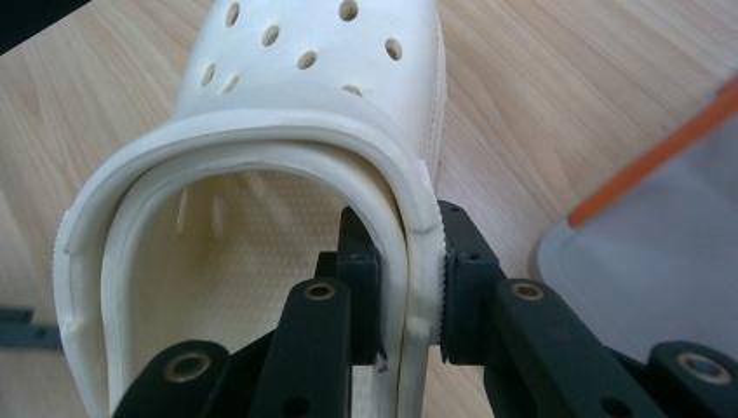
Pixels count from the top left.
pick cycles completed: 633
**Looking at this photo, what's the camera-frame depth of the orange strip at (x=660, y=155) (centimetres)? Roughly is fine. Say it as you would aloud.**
fifteen centimetres

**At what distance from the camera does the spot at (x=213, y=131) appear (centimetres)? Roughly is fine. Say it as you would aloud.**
seven centimetres

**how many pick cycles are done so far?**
633 cycles

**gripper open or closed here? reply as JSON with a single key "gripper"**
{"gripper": "closed"}

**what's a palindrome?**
It's a word or phrase that reads the same forwards and backwards, like "level".

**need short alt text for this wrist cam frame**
Robot gripper pinching a white clog

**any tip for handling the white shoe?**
Pinch it by the side wall with moderate force, since the material looks soft and could flex.

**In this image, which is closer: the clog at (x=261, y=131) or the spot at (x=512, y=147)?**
the clog at (x=261, y=131)

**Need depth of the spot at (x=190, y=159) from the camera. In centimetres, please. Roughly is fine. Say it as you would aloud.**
eight centimetres

